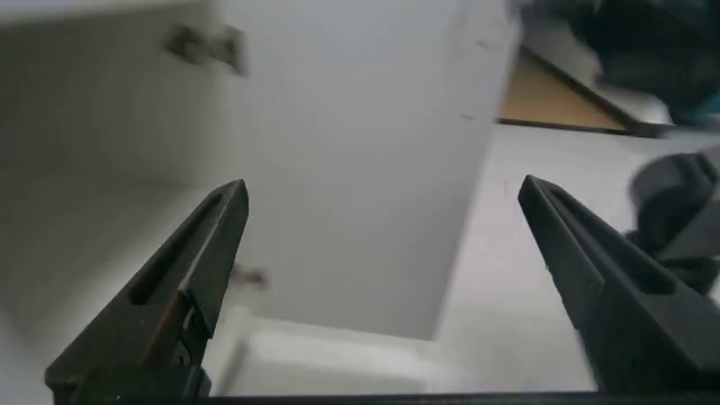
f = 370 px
- Give me the depth of the white cabinet door at 360,146.
- 55 centimeters.
- What distance separates the point at 124,18 from the camera?
- 44 centimeters.
- Depth to the point at 79,224, please.
- 53 centimeters.
